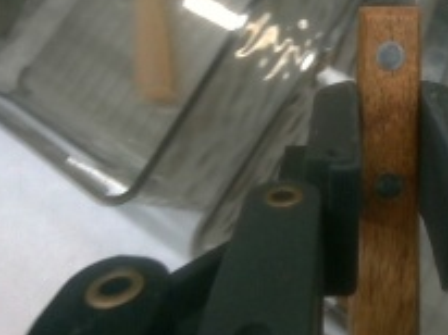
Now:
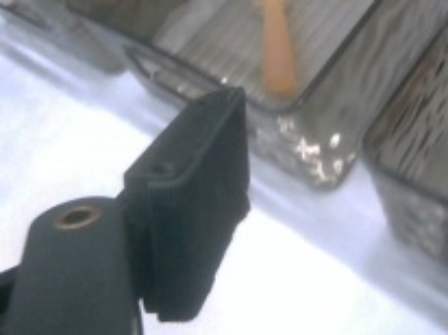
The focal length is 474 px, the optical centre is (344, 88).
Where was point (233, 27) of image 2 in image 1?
[107, 8]
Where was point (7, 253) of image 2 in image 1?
out of view
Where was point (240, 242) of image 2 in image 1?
hidden
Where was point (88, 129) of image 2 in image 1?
out of view
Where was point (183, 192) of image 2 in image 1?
on the gripper
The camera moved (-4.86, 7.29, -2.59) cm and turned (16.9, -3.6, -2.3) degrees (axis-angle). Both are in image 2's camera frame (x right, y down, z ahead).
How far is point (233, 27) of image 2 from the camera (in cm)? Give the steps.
In image 1: (107, 8)
Lens distortion: small
With the camera's turn undone = (107, 8) rotated by (-16.9, 3.6, 2.3) degrees = (146, 141)
Disparity in y = 141 - 27 = 114 px
Pixels from centre = 141 - 88 = 53 px
Depth = (focal length · move down - pixels from centre · move ahead) / disparity = (474 · 7.29 - 53 · (-2.59)) / 114 = (3455.46 - (-137.27)) / 114 = 3592.73 / 114 = 31.5 cm
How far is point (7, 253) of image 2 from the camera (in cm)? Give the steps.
In image 1: out of view, so can't triangulate
Depth by eye ≈ 25.1 cm
